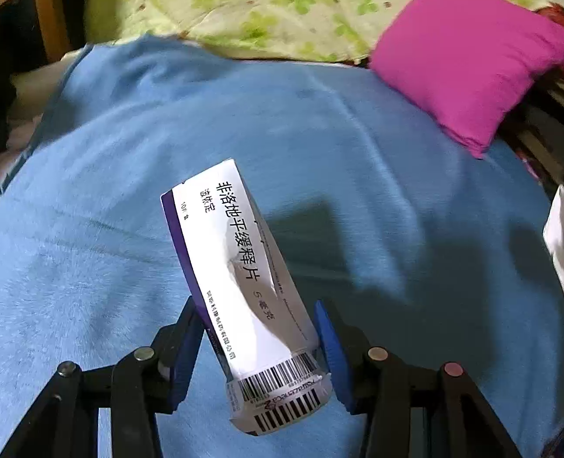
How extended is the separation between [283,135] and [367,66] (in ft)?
1.872

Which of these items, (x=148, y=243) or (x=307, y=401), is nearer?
(x=307, y=401)

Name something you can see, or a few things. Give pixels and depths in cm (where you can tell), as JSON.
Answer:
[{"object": "blanket", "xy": [92, 241], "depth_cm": 18.8}, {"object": "pink pillow", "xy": [472, 61]}, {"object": "white pill box", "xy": [240, 284], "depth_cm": 9.9}]

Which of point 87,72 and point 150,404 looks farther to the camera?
point 87,72

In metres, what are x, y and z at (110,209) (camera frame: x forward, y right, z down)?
(0.212, -0.158, -0.019)

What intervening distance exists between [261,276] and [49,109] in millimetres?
513

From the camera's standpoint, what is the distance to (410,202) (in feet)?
0.784

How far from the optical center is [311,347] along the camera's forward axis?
9.4 cm

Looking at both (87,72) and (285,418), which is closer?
(285,418)

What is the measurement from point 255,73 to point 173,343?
0.501 m

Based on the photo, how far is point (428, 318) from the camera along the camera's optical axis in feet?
0.556

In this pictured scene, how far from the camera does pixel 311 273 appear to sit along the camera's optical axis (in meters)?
0.190

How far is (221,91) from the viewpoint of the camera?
0.380 metres

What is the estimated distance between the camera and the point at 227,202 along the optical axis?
0.120 m

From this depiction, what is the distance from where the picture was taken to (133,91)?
1.198ft

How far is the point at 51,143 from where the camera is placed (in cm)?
28.6

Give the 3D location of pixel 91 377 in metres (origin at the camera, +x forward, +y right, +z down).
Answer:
(0.059, -0.059, 0.047)

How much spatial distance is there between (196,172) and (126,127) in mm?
158
